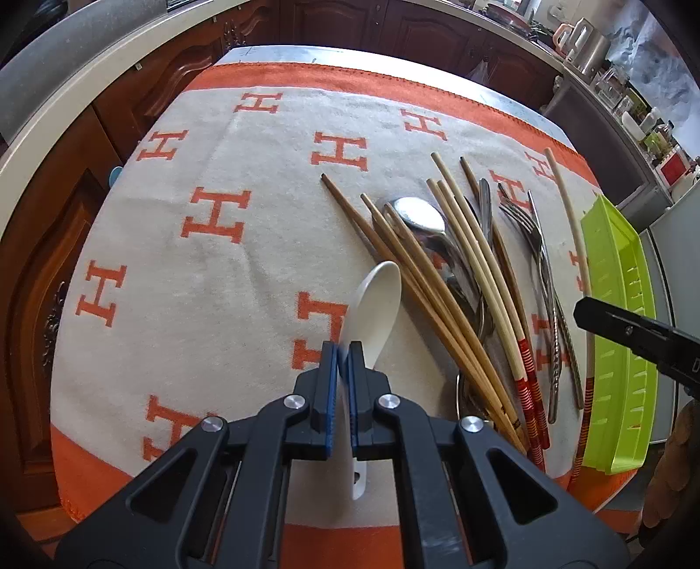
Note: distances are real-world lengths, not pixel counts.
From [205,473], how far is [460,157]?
0.284 meters

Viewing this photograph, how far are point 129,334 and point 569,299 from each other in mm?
351

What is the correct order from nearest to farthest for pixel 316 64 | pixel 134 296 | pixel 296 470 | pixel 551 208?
pixel 296 470 < pixel 134 296 < pixel 551 208 < pixel 316 64

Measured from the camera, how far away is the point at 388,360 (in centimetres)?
14.7

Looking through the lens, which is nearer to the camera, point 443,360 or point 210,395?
point 210,395

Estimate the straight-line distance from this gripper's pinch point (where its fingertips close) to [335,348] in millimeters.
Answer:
16

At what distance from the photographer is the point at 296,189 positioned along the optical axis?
18.7 cm

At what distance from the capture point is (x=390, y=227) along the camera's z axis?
0.542 feet

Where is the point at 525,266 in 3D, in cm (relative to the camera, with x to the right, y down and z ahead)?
(15.3, -0.7, 18.9)

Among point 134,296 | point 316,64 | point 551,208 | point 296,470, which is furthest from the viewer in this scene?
point 316,64

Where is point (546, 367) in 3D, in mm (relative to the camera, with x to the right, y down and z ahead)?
(158, 72, 155)

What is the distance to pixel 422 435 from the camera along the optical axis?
2.45 inches

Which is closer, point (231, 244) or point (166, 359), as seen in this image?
point (166, 359)

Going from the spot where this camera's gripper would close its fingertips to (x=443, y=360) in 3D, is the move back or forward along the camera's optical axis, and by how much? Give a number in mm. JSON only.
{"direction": "forward", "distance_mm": 20}

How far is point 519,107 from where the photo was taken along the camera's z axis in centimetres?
34.8

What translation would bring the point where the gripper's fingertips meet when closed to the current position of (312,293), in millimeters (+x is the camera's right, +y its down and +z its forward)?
(-18, -24, 27)

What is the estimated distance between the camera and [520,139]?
0.910ft

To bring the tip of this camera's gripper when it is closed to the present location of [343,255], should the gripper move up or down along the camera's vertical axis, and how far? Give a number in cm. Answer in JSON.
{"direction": "up", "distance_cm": 4.7}

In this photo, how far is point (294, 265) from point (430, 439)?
12.6 cm

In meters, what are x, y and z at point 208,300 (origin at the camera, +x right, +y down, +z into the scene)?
(-0.080, 0.015, 0.147)

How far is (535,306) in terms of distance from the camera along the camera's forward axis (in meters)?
0.176

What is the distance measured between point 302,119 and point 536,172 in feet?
0.910

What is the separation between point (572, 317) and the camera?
0.176 m

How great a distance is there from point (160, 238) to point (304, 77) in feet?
0.820

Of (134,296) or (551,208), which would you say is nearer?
(134,296)

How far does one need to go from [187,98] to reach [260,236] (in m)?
0.233

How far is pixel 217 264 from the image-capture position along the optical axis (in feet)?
0.514
